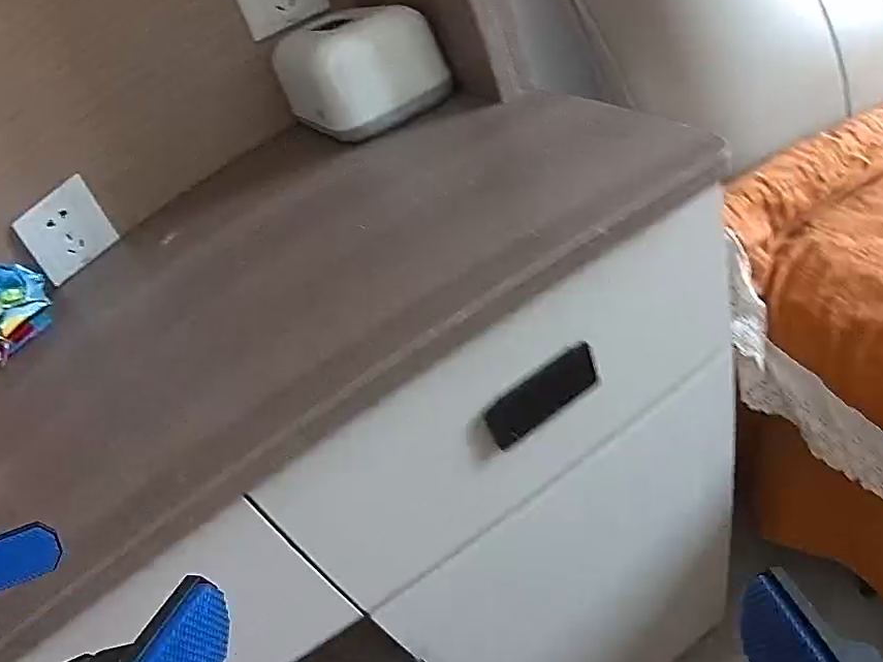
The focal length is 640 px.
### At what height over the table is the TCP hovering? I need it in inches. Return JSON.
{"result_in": 2.2}

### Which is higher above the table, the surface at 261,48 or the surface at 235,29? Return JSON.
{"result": "surface at 235,29"}

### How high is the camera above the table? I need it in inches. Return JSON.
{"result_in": 6.7}

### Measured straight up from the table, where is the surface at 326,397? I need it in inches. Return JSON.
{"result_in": 0.0}

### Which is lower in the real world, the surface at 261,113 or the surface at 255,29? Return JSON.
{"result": "surface at 261,113"}

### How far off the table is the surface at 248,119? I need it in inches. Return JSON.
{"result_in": 1.2}

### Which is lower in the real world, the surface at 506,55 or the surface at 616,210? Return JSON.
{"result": "surface at 616,210"}

